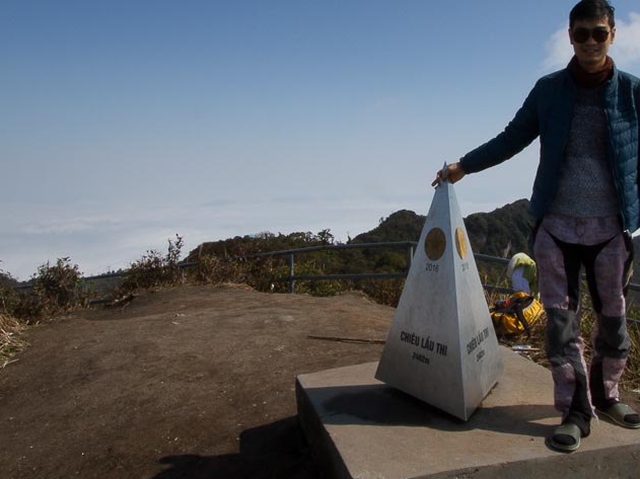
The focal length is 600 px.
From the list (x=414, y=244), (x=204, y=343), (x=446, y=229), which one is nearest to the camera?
(x=446, y=229)

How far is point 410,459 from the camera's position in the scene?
2816mm

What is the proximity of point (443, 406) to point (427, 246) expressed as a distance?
34.2 inches

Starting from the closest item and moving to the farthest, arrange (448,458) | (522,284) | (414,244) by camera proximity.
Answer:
1. (448,458)
2. (522,284)
3. (414,244)

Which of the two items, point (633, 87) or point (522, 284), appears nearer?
point (633, 87)

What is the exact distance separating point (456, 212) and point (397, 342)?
836 millimetres

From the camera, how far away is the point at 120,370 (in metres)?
5.58

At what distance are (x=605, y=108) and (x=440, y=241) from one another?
1.11m

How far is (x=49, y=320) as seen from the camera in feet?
28.1

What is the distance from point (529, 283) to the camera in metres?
7.79

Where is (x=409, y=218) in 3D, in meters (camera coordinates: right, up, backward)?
(3.58, 0.87, -23.66)

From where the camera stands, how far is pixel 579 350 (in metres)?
2.97

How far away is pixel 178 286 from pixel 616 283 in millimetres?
8407

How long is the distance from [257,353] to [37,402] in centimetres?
179

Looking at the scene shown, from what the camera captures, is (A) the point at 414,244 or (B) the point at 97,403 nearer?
(B) the point at 97,403

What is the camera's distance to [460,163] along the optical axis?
340 centimetres

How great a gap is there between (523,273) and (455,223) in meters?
4.96

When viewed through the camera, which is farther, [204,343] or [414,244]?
[414,244]

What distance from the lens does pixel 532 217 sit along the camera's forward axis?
3.16 metres

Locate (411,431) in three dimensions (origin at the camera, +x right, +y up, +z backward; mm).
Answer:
(469, -958, -3115)

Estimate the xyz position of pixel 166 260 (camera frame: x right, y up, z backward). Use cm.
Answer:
(-273, -35, -1126)

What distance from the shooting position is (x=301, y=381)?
3.95m

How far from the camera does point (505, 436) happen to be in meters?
3.00
